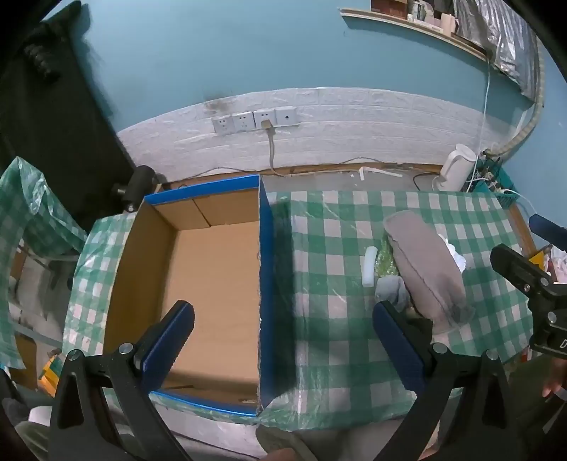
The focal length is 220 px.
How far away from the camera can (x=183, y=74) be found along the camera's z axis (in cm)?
55.7

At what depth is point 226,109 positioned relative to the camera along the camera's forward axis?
0.710 m

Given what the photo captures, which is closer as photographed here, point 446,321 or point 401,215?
point 446,321

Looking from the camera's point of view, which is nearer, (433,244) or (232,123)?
(433,244)

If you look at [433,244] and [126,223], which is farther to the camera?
[126,223]

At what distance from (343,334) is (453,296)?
17.3cm

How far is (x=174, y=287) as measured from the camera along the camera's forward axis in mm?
353

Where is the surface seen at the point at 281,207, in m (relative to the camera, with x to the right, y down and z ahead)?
(-0.002, -0.057, 0.397)

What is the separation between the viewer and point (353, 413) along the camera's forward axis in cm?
21.0

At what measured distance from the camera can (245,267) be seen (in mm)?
358

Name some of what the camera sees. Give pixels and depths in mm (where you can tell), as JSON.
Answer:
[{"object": "white tube", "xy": [368, 266], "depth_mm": 327}, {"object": "blue cardboard box", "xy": [264, 283]}, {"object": "grey folded cloth", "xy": [421, 262], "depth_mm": 263}]

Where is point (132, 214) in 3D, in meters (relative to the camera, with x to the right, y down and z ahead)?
(-0.381, -0.063, 0.457)

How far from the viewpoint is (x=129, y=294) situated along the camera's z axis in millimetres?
270

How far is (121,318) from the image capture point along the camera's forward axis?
0.793 ft

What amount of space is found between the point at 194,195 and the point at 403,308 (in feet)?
1.215

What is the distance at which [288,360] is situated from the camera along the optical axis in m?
0.262

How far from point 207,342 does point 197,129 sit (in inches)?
31.99

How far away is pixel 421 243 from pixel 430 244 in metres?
0.018
